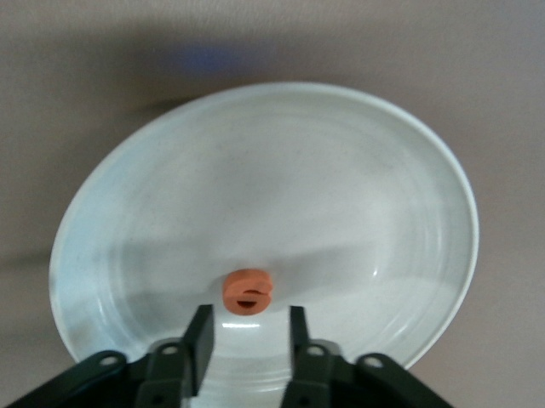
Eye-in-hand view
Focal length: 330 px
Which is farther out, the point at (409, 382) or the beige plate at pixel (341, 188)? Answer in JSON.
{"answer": "beige plate at pixel (341, 188)"}
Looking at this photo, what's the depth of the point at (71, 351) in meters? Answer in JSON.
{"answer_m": 0.145}
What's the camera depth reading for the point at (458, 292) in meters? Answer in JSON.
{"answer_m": 0.174}
